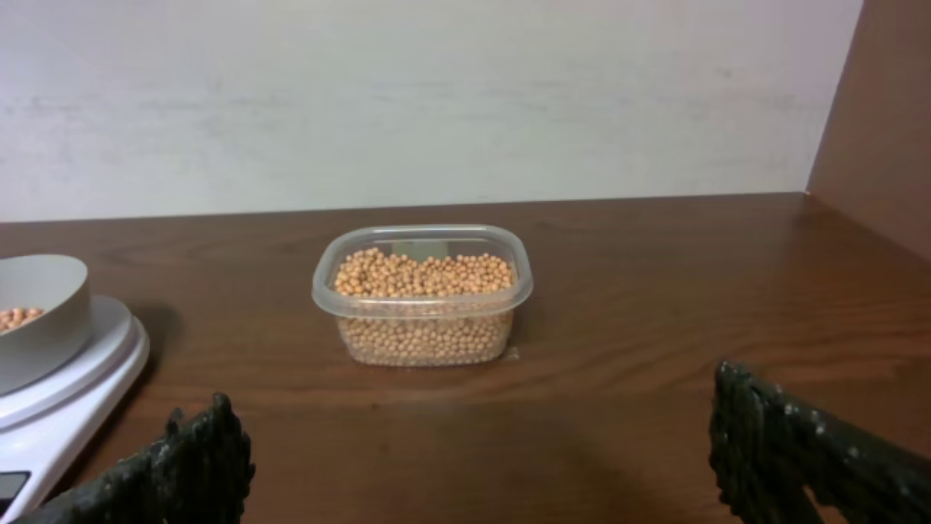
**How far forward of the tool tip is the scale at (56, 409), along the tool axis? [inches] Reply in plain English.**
6.4 inches along the approach axis.

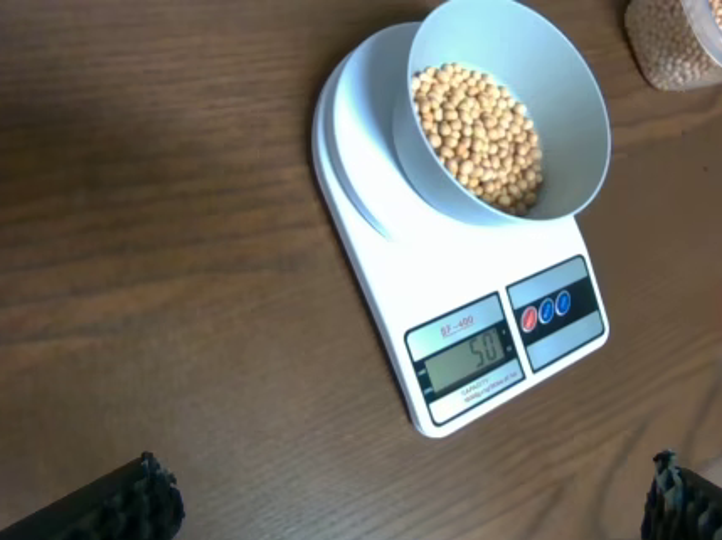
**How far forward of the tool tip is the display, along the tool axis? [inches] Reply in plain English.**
7.7 inches along the approach axis.

